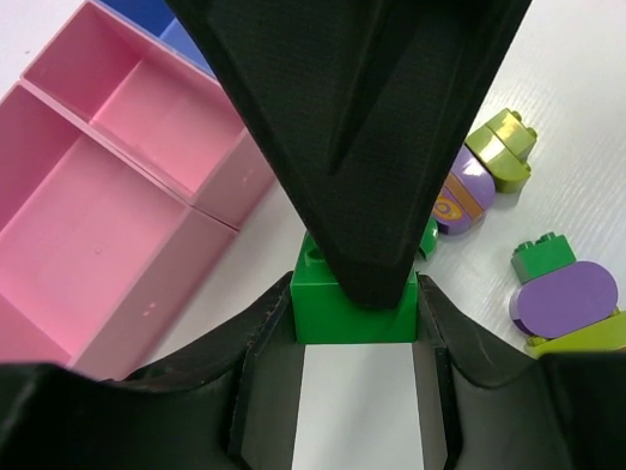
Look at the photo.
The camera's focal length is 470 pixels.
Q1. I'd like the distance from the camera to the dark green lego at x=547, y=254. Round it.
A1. 30 cm

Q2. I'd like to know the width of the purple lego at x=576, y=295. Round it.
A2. 4 cm

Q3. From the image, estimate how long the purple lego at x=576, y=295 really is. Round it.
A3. 6 cm

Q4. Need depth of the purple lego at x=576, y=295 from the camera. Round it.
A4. 29 cm

